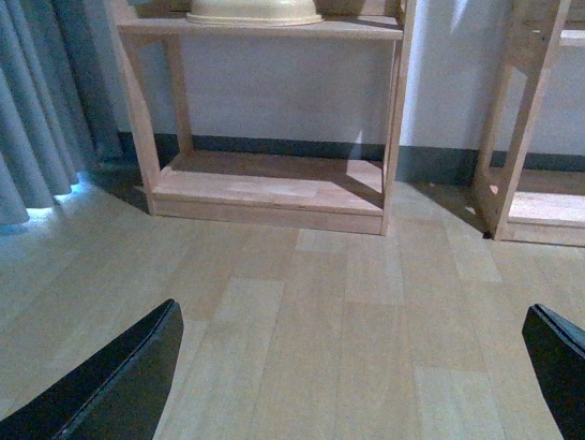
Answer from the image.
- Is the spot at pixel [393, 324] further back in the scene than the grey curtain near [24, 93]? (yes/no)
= no
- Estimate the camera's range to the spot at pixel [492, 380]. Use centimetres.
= 68.0
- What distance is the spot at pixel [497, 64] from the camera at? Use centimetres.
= 111.0
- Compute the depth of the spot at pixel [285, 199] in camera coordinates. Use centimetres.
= 108.5
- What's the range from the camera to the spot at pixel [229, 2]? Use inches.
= 35.1
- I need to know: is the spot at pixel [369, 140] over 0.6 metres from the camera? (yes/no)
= yes
